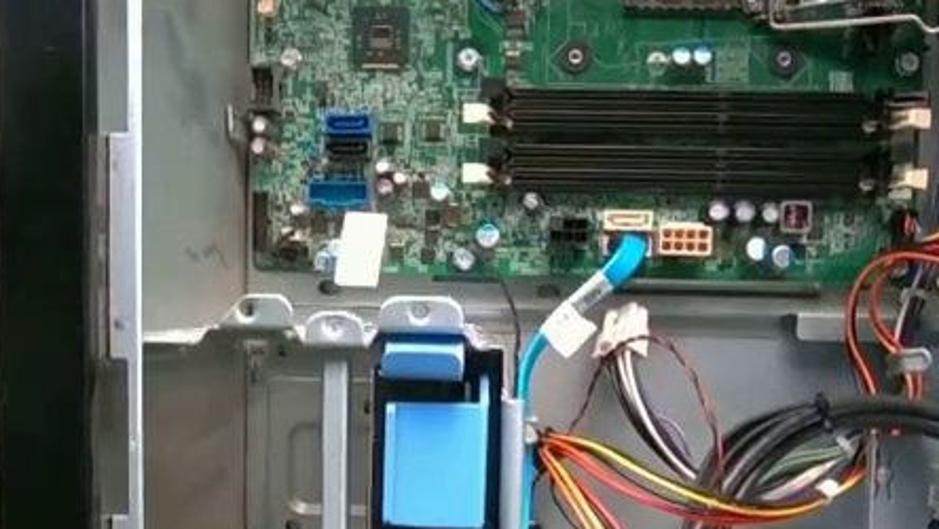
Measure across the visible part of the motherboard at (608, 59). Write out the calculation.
Real size ~ 24.3 cm
Edge pixels: (251, 54), (924, 64)
Size in pixels = sqrt((924 - 251)**2 + (64 - 54)**2) = 673 px
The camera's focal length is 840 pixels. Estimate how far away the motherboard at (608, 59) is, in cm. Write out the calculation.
Depth = focal length * real size / size in pixels = 840 * 24.3 / 673 = 30.3 cm
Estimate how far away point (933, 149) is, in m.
0.305
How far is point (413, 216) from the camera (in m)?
0.309
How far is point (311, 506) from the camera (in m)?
0.334
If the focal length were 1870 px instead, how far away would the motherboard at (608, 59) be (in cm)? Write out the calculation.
Depth = focal length * real size / size in pixels = 1870 * 24.3 / 673 = 67.5 cm
